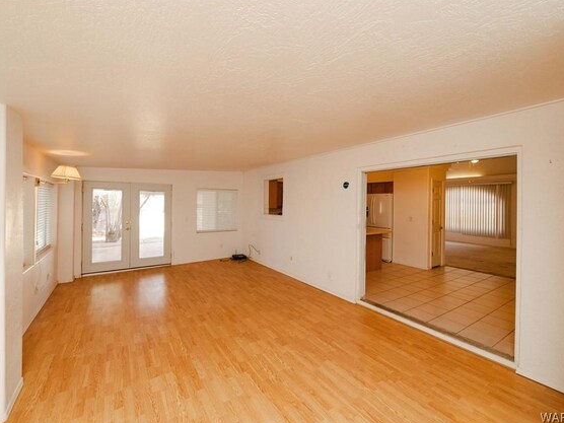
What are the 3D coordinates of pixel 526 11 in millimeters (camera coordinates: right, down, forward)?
(1044, -854, 1164)

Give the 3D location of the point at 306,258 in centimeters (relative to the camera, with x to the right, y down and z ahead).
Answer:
(48, 91, 512)

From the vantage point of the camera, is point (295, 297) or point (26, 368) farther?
point (295, 297)

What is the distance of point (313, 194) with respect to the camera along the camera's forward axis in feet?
16.1

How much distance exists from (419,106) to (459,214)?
34.3ft

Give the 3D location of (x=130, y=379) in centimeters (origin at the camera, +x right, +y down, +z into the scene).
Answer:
(-133, 147, 222)

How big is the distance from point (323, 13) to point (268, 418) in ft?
8.03

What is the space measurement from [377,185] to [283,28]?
6.94 meters

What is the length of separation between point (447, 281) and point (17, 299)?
20.6 feet

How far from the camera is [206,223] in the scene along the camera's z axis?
273 inches

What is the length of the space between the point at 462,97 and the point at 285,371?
277 cm

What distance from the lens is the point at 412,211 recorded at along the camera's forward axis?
6449 millimetres

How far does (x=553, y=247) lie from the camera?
2.26 metres

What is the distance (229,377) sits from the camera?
229cm

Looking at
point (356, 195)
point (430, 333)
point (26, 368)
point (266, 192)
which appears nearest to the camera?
point (26, 368)

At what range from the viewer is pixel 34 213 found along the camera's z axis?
3559 millimetres

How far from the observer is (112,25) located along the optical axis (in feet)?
3.74

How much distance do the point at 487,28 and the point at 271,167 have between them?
4992 mm

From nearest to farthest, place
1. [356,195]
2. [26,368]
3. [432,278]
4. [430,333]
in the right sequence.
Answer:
[26,368], [430,333], [356,195], [432,278]

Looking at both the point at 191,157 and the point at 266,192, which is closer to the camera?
the point at 191,157

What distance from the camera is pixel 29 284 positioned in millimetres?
3281

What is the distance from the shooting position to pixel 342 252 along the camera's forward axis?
14.2ft
